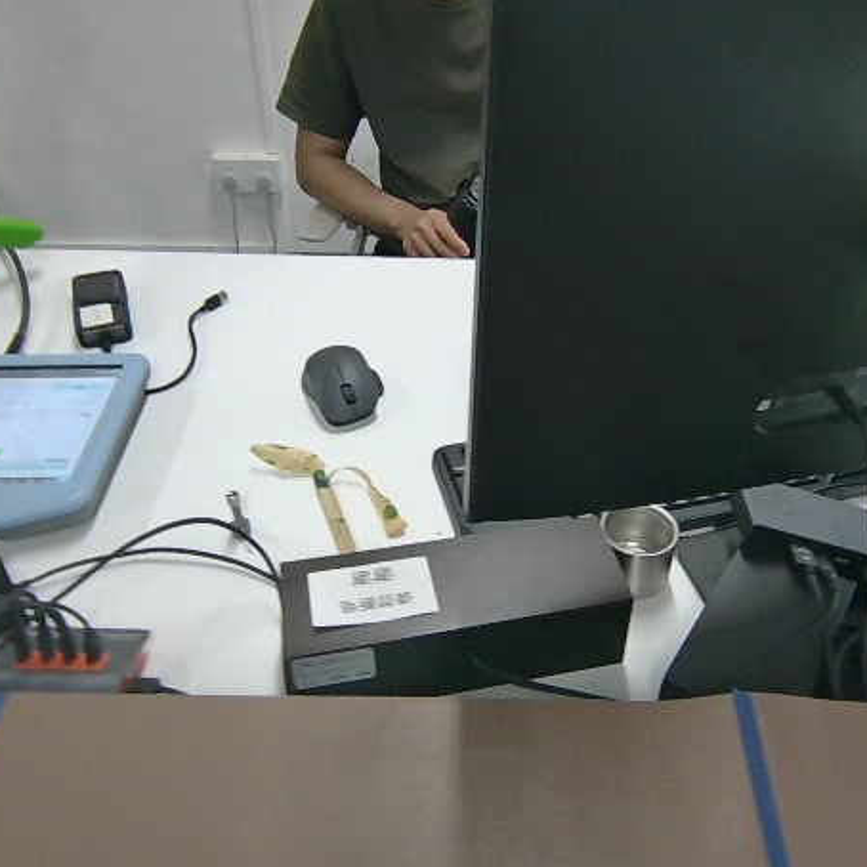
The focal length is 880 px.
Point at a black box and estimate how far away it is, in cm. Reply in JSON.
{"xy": [533, 596], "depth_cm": 57.9}
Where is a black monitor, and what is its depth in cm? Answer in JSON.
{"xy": [749, 165], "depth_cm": 41.0}
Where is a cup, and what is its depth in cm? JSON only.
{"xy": [642, 533], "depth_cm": 67.7}
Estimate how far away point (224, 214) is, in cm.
235.2
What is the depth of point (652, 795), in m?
0.43
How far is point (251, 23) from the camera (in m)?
2.05
